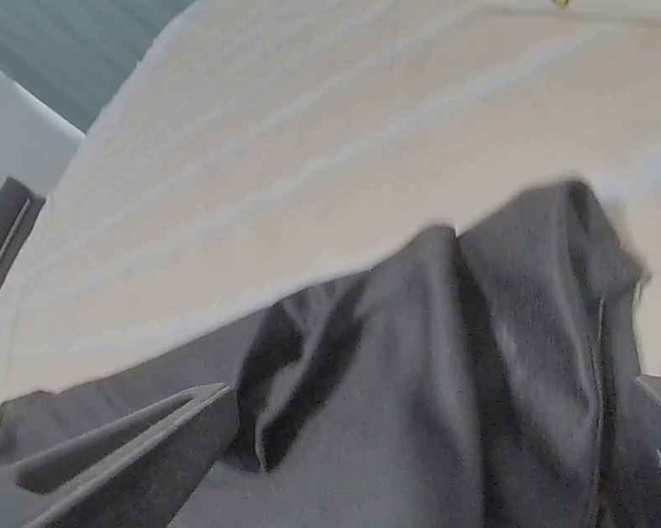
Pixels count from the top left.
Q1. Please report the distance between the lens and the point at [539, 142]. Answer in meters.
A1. About 0.145 m.

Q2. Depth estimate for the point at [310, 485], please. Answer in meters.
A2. I'd estimate 0.139 m.

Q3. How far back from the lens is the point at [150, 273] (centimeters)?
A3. Roughly 34.9 cm.

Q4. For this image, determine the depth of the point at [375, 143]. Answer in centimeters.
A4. Somewhere near 21.4 cm.

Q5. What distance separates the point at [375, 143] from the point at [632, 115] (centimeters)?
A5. Just about 12.5 cm.

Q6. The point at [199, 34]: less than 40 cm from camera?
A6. no

